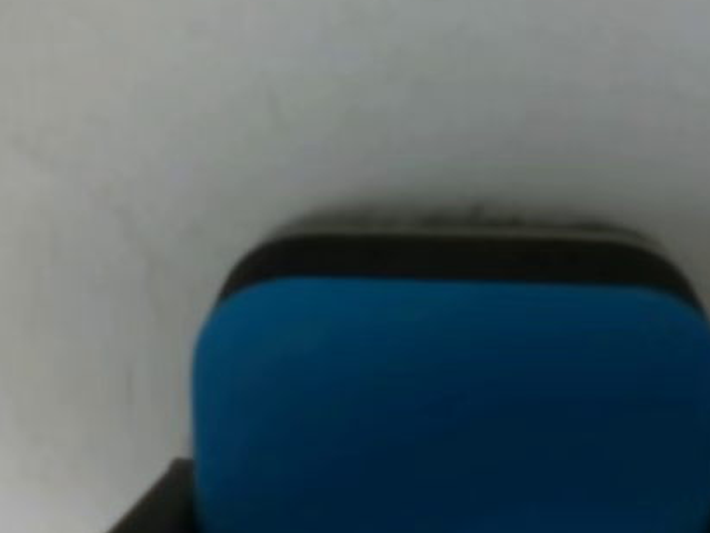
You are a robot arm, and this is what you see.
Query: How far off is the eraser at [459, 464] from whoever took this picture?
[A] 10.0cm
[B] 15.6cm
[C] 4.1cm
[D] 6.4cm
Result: A
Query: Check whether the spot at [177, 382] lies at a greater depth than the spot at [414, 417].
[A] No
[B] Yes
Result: B
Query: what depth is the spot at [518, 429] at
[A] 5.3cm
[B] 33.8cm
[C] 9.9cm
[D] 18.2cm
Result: C
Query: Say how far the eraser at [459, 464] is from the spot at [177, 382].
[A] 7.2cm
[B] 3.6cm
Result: B
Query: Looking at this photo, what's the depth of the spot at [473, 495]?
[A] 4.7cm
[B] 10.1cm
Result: B
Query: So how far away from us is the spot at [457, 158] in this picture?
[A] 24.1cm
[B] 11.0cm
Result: B
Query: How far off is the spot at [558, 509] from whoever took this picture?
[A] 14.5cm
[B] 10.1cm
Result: B
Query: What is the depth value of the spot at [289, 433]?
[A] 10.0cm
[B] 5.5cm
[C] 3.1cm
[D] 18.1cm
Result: A
